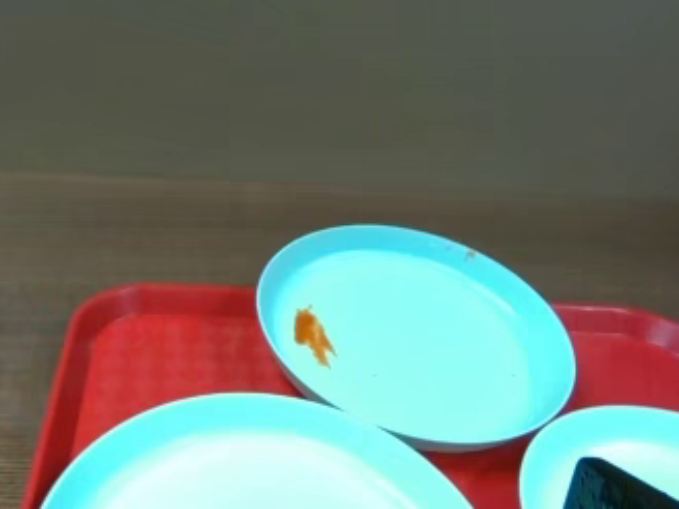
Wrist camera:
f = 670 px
In the comparison between the spot at pixel (346, 507) and the spot at pixel (651, 406), the closer to the camera is the spot at pixel (346, 507).
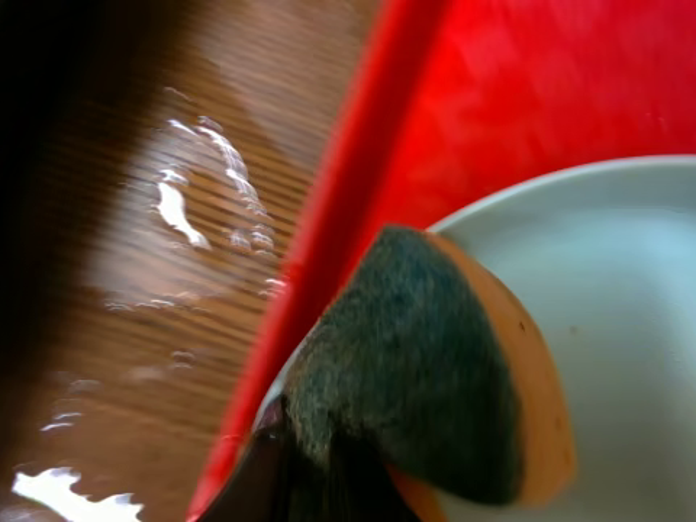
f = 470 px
In the comparison between the spot at pixel (196, 106) and the spot at pixel (251, 448), the closer to the camera is the spot at pixel (251, 448).
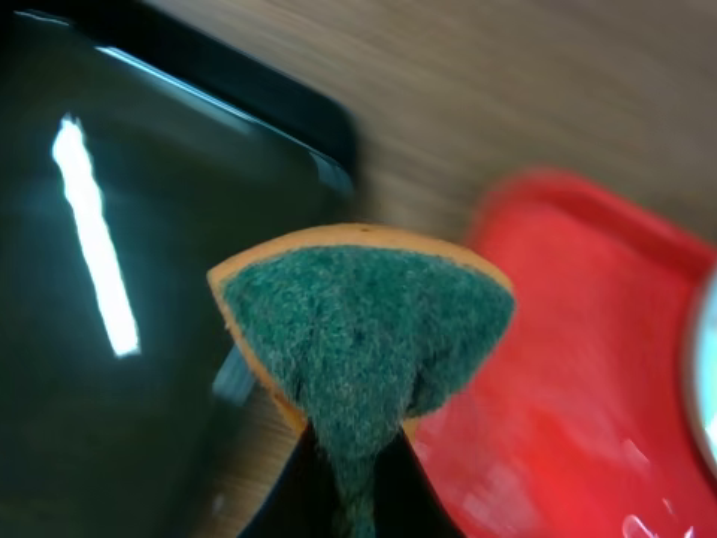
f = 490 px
In the comparison between the spot at pixel (608, 65) and the spot at pixel (571, 329), the closer to the camera is the spot at pixel (571, 329).
